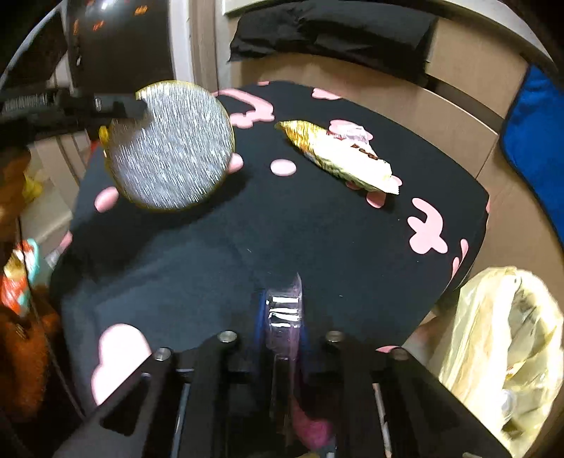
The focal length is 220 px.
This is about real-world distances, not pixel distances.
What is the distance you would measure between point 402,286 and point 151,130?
22.1cm

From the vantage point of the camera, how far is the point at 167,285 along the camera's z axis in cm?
14.5

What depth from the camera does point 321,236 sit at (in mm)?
171

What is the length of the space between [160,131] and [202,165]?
0.045 meters

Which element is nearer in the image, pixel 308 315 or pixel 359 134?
pixel 308 315

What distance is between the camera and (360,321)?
0.129m

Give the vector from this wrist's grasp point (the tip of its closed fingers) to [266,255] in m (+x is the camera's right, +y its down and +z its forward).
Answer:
(-0.012, -0.024, 0.032)

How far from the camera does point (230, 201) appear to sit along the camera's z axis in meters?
0.196

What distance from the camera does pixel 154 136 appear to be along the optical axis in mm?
128

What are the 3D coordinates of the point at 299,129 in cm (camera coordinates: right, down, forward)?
(2.1, -12.6, 22.7)

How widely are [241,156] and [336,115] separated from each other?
0.201 metres

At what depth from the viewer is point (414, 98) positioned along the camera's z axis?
0.271 metres

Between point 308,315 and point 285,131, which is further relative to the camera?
point 285,131

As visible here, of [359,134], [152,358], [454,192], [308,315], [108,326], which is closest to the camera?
[152,358]

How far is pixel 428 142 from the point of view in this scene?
0.935ft

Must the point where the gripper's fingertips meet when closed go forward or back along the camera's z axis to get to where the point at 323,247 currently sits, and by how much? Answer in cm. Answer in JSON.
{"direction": "forward", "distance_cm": 3.5}

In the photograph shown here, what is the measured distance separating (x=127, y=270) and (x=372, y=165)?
24.1cm

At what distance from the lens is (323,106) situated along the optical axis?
0.353m

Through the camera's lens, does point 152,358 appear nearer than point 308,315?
Yes

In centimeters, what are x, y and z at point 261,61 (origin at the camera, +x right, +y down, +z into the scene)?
(-6.4, -59.0, 54.0)

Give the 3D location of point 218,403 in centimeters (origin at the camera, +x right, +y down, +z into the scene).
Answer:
(-1.8, 4.7, 4.7)

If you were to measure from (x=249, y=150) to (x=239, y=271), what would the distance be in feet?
0.539

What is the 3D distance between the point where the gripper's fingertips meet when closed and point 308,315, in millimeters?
35

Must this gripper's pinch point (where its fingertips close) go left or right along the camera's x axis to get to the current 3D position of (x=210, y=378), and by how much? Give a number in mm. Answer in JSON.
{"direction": "left", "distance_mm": 23}

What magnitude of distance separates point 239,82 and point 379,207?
0.833m

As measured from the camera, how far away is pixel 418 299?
0.135 m

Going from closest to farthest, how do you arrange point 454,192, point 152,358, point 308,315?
1. point 152,358
2. point 308,315
3. point 454,192
